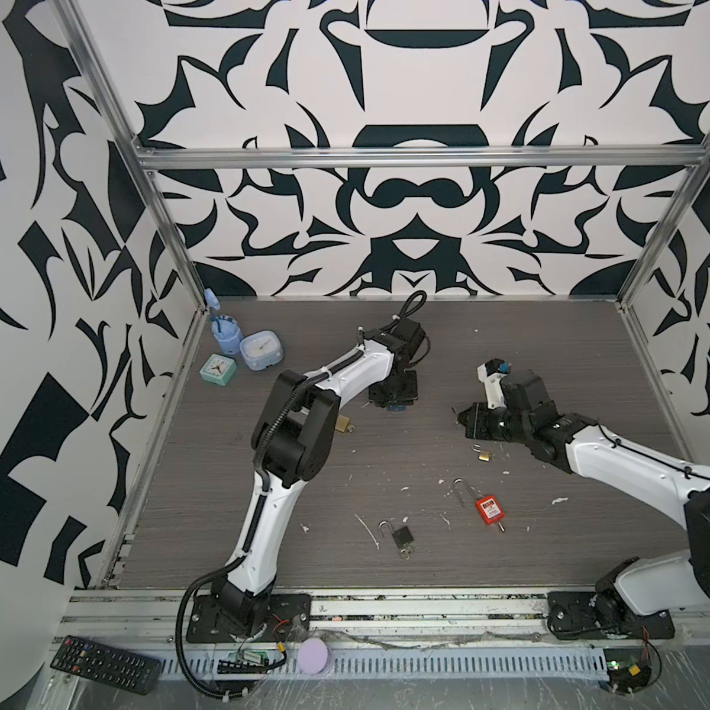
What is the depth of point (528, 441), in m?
0.687
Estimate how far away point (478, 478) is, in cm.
91.6
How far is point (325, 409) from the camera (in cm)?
57.4
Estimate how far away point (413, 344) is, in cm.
86.2
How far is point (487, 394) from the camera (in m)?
0.809
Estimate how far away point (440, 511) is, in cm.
87.4
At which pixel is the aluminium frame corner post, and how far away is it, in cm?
(192, 278), 119.5 cm
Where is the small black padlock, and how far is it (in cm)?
(403, 537), 84.0 cm
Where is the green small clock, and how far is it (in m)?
(216, 368), 1.060 m
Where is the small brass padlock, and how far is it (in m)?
(483, 455), 0.940 m
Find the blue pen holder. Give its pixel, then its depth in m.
(228, 333), 1.065 m
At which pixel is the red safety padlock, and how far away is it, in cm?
(488, 506), 86.1 cm
